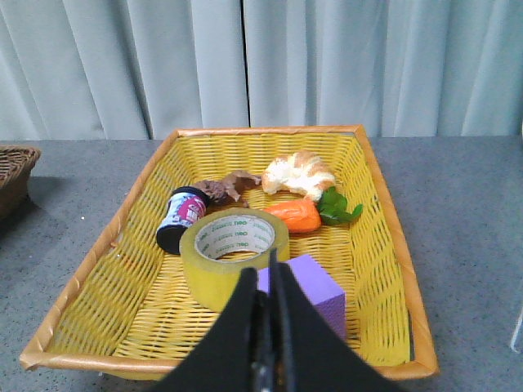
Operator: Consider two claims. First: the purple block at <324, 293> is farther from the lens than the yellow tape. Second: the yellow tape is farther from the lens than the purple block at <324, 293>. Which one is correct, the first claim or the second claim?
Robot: the second claim
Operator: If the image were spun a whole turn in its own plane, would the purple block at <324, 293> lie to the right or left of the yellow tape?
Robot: right
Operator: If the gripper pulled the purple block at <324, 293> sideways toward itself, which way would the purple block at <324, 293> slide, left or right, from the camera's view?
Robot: left
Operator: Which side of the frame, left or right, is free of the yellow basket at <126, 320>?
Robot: right
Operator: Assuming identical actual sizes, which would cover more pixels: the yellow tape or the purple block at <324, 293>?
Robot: the purple block
